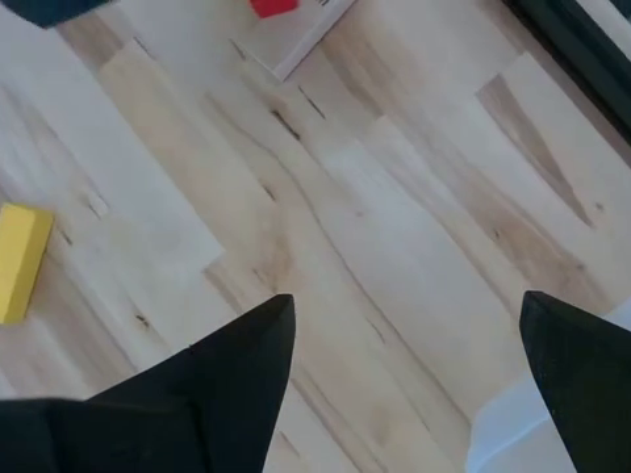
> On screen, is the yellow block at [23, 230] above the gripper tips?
Yes.
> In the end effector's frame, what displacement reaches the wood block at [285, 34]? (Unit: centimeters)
Using the gripper's own axes, the move from the fingertips to the wood block at [285, 34] is 6.2 centimeters to the left, 8.2 centimeters up and 19.5 centimeters forward.
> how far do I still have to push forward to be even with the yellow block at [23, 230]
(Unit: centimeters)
15.8 centimeters or so.
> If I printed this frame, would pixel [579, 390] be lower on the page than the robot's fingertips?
Yes.
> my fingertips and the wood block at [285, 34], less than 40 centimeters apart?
yes
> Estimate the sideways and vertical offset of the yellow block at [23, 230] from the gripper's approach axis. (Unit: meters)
The alignment correction needed for the yellow block at [23, 230] in the gripper's frame is 0.231 meters to the left and 0.033 meters down.
